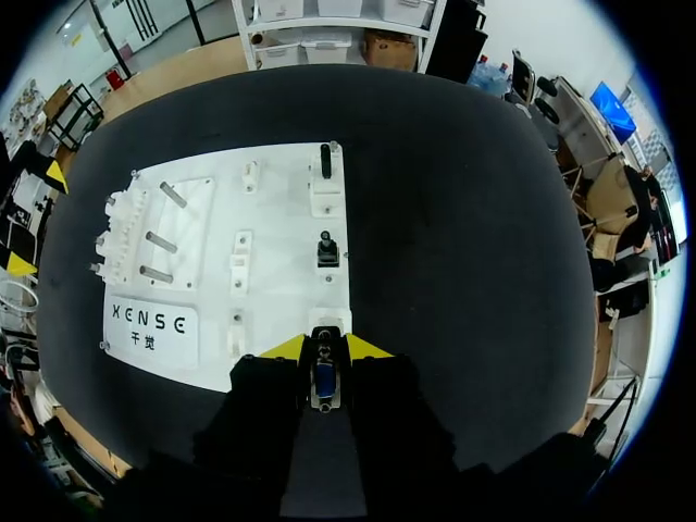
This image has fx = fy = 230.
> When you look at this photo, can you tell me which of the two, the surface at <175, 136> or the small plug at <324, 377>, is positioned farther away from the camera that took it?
the surface at <175, 136>
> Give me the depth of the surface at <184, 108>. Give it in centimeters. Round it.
27 cm
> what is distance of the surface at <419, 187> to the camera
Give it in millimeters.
226 mm
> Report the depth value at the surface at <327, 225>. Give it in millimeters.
202 mm
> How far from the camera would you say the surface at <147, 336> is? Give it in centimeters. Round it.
16 cm
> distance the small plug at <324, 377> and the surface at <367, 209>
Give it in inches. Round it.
6 in
